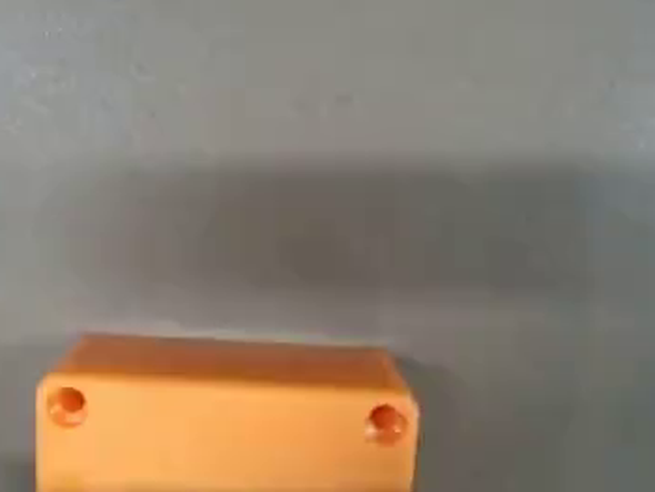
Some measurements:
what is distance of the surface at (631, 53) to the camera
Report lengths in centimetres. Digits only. 17.4
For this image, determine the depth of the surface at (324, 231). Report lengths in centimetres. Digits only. 17.1
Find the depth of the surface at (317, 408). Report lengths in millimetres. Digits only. 144
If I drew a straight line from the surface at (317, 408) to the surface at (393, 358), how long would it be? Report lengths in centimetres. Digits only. 3.8
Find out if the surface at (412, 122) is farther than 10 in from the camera no
